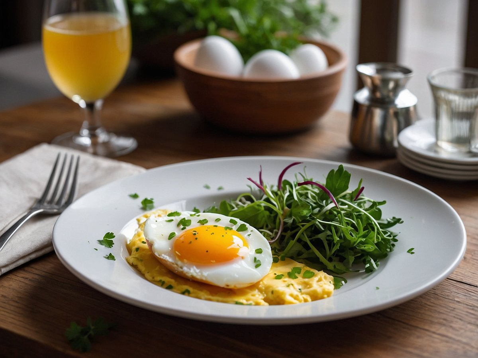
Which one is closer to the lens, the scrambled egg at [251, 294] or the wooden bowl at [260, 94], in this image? The scrambled egg is nearer.
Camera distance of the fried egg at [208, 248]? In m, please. Roughly 0.597 m.
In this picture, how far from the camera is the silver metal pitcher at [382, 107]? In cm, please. It's about 82.7 cm away.
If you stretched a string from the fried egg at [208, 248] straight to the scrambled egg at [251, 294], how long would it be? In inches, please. They're about 1.9 in apart.
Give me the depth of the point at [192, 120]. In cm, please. 98.0 cm.
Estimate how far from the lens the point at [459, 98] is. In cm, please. Roughly 77.2 cm.
